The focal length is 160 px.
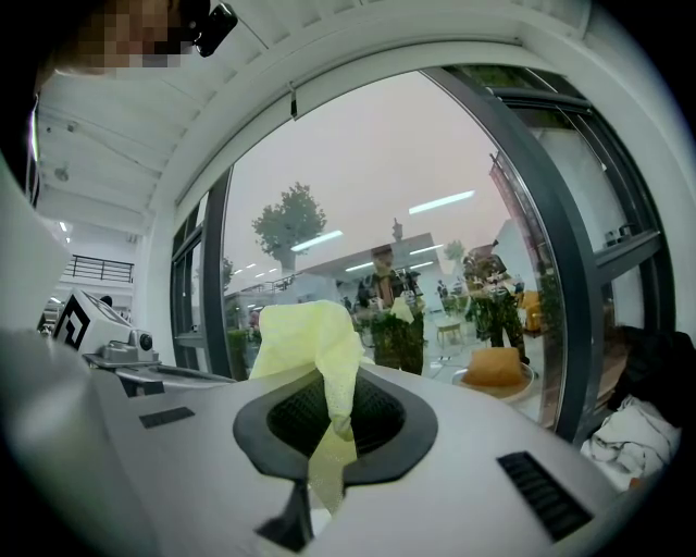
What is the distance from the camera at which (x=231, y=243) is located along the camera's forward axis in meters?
1.009

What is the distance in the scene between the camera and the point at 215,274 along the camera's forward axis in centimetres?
88.6

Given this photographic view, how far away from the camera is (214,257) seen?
0.901 m

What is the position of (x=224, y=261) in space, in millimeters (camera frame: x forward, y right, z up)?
(962, -813, 110)

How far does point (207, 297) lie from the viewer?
31.48 inches

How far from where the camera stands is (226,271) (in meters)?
0.956

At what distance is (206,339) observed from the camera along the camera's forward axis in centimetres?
73.8

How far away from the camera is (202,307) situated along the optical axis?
766 millimetres

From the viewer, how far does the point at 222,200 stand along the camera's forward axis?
1.014 metres
